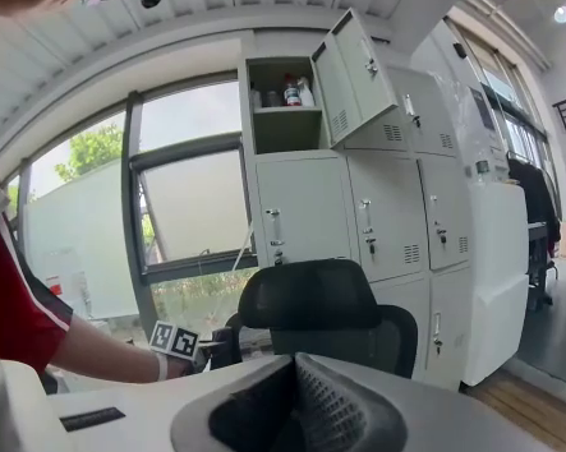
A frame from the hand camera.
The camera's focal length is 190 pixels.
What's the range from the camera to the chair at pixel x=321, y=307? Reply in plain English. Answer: Looks like 435 millimeters.
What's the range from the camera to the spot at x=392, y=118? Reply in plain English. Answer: Looks like 654 millimeters.
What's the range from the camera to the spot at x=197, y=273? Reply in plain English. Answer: Looks like 1216 millimeters.
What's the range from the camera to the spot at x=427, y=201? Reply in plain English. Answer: Looks like 627 millimeters.
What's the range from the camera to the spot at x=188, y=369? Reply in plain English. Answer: Looks like 309 millimeters.
